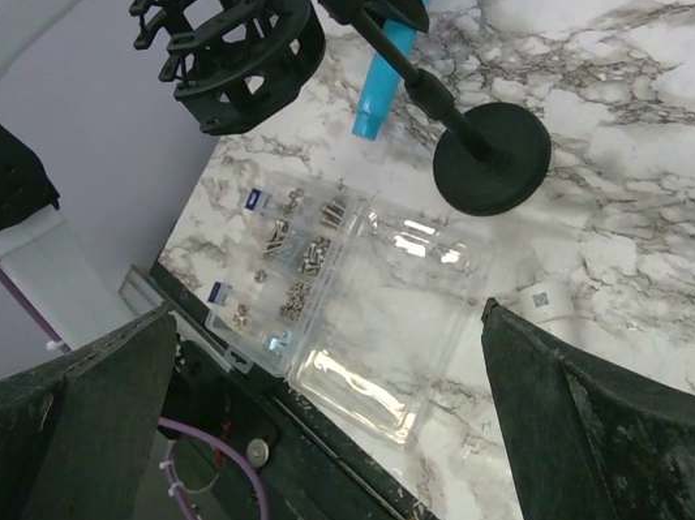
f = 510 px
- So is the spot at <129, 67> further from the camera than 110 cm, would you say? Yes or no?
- No
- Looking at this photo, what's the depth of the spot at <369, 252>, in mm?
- Roughly 533 mm
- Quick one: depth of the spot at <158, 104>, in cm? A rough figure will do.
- Roughly 70 cm
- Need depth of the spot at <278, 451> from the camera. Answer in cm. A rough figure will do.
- Roughly 54 cm
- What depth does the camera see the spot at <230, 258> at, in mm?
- Roughly 657 mm
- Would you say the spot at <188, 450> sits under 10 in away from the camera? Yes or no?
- No
